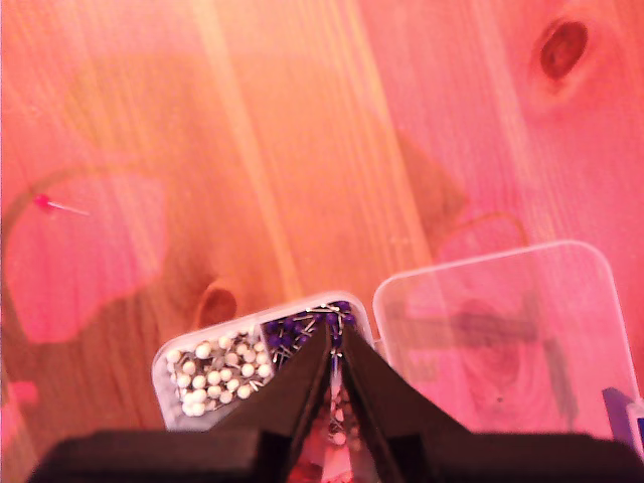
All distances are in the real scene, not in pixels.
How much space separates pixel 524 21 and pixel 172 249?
144 mm

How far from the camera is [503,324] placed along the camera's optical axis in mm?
162

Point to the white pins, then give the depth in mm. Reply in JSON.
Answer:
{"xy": [215, 373], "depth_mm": 139}

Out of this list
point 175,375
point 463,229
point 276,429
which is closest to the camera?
point 276,429

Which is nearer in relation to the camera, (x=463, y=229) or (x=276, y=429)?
(x=276, y=429)

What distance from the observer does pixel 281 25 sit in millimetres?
149

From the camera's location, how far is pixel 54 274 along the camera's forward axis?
14.1 centimetres

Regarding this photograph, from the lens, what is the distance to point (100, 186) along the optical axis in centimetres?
14.2

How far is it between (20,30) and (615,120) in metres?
0.202

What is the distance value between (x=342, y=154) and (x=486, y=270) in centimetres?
6.5

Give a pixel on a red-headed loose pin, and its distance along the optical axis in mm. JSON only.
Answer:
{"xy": [46, 203], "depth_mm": 140}

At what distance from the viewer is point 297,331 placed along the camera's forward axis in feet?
0.470

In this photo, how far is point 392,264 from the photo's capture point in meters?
0.156

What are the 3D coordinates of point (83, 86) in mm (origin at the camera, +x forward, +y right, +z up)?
(141, -76, 49)

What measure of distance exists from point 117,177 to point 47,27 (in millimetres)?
50

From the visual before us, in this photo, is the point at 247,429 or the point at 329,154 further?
the point at 329,154

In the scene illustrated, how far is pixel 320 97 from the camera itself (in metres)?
0.151

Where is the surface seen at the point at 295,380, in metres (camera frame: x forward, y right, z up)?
(0.096, -0.007, -0.029)

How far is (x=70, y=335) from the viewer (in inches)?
5.58
